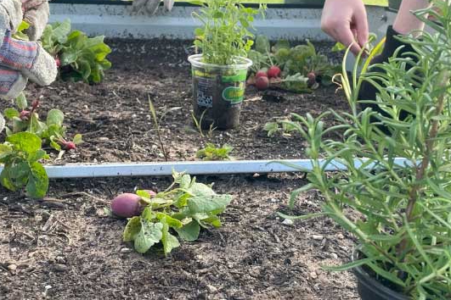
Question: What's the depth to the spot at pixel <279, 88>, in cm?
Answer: 140.5 centimeters

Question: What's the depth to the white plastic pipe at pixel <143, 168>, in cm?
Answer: 93.4 centimeters

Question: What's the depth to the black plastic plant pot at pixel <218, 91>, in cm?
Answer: 115.7 centimeters

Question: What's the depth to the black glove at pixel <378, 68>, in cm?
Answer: 96.9 centimeters

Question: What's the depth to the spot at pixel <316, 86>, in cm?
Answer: 140.2 centimeters

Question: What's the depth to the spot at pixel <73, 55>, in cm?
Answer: 134.4 centimeters

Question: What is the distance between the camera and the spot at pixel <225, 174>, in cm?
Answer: 95.4 centimeters

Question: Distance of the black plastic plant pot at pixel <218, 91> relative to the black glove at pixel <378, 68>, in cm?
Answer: 27.6 centimeters

